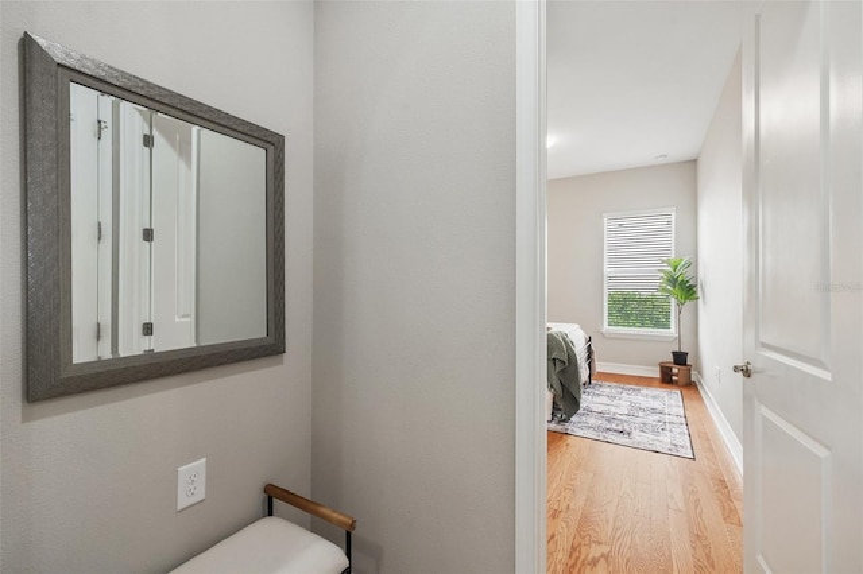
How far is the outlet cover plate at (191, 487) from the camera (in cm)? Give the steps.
Endpoints: (205, 458), (177, 510)
True span ≈ 16.7 cm
Span in the image = √((205 − 177)² + (510 − 458)²) = 59 px
Focal length ≈ 400 px
Depth = focal length × true span / span in the image = 400 × 16.7 / 59 = 113.2 cm
